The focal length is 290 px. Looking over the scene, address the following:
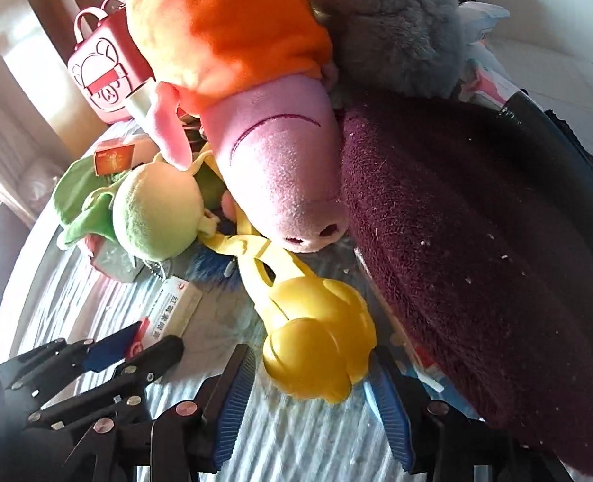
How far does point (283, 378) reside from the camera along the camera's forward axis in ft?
0.34

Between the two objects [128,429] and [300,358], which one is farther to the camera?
[300,358]

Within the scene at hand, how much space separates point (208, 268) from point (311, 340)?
0.13 m

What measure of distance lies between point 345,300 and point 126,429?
0.320ft

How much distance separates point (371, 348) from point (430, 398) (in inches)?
1.60

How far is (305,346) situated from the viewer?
10.3cm

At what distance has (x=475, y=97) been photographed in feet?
0.48

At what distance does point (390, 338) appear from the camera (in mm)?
145

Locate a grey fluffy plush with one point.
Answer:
(388, 22)

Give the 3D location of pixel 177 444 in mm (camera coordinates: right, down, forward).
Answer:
(-32, 51, 57)

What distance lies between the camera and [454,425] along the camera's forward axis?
6.0cm

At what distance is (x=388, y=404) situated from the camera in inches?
3.33

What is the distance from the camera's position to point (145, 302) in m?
0.22

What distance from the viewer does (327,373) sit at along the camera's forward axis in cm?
10.2

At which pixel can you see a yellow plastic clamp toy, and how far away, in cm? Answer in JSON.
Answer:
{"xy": [318, 355], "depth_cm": 10.3}

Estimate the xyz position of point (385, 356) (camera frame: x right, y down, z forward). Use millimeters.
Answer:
(35, 45, 103)

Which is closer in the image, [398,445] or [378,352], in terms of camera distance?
[398,445]

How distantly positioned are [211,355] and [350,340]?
0.339ft
